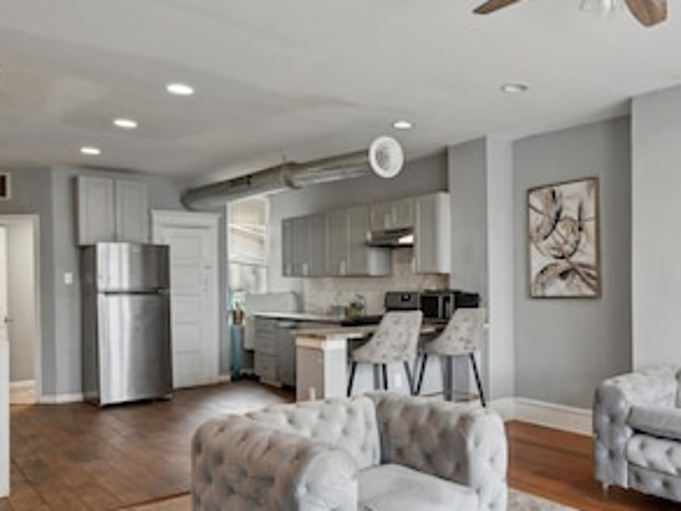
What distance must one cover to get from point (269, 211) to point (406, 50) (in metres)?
5.82

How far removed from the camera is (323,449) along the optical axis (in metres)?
2.14

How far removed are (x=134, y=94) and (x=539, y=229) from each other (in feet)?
10.6

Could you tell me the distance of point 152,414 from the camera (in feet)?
21.1

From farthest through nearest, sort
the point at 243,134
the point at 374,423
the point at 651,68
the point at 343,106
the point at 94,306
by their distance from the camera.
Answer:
the point at 94,306, the point at 243,134, the point at 343,106, the point at 651,68, the point at 374,423

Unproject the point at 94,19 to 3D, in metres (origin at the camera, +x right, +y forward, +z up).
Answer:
(-1.11, 3.40, 1.11)

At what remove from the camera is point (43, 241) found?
24.6 feet

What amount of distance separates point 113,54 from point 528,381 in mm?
3921

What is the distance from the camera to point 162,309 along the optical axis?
7.30 m

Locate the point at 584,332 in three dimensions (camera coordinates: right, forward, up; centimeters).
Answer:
(204, 479, -64)

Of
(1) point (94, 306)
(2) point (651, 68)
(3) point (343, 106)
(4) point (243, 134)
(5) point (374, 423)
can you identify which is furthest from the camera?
(1) point (94, 306)

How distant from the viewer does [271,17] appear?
10.6 feet

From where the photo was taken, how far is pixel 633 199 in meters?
4.08

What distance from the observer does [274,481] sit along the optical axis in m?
2.17

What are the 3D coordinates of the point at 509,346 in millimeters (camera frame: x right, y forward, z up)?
(1574, 5424, -838)

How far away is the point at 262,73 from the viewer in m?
4.07

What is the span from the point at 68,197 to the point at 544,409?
18.2 ft

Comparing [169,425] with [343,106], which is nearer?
[343,106]

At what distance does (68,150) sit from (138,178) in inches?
51.6

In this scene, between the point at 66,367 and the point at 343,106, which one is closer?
the point at 343,106

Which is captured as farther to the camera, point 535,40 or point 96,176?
point 96,176

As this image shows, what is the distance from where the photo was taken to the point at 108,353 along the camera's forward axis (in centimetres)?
695

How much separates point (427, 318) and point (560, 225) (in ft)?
4.79
